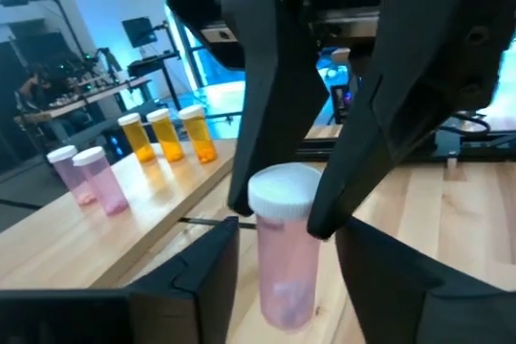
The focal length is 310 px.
From the camera's view, which side of the cap located at (283, 185) faces away from the pink medicine bottle located at (59, 157), left or right, so a sideways reach there won't hit the pink medicine bottle located at (59, 157)?
=> right
Switching sharp focus from the cap located at (283, 185) to the pink medicine bottle located at (59, 157), should the focus distance move nearer or farther?
=> farther
Does the cap located at (283, 185) fall short of being as close to the camera as the pink medicine bottle located at (59, 157)?
=> no
To place a caption next to the pink medicine bottle located at (59, 157) outside the gap between the pink medicine bottle located at (59, 157) and the gripper, should it sit to the right or left of the pink medicine bottle located at (59, 157)?
=> left
